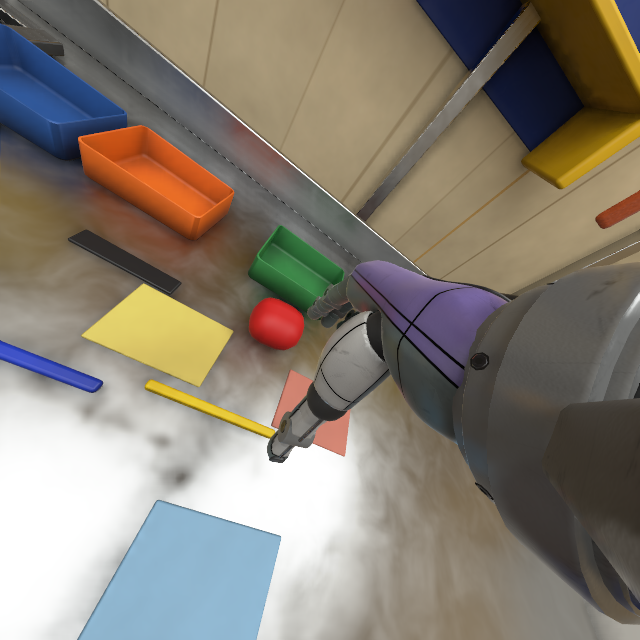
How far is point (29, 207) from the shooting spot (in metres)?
0.260

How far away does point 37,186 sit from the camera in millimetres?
275

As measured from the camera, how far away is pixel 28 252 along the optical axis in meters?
0.239

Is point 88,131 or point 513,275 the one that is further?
point 513,275

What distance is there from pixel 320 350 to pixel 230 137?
1.632 ft

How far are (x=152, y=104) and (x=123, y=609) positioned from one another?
2.498 ft

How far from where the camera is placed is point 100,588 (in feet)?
0.544

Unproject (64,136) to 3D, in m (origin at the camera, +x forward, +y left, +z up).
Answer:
(0.289, 0.327, 0.235)

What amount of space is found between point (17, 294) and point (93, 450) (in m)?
0.169

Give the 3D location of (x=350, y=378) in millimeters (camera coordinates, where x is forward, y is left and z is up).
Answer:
(93, -13, -24)

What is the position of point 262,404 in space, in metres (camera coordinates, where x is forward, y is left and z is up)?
(0.296, 0.075, -0.110)

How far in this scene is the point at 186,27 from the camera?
683 mm

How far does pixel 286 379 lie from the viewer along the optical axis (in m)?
0.331

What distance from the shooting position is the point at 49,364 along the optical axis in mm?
201

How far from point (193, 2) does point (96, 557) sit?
120.0 cm

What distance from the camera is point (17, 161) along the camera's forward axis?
0.277m

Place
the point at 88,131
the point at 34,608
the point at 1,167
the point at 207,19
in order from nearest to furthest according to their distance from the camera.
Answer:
1. the point at 34,608
2. the point at 1,167
3. the point at 88,131
4. the point at 207,19

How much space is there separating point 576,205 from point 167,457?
4.312 feet

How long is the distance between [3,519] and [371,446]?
36.7cm

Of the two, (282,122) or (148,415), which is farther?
(282,122)

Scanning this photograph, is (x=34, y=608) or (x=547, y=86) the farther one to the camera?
(x=547, y=86)

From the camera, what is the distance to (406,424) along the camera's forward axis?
425mm

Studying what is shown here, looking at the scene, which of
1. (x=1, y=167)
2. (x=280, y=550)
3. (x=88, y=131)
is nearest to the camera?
(x=280, y=550)
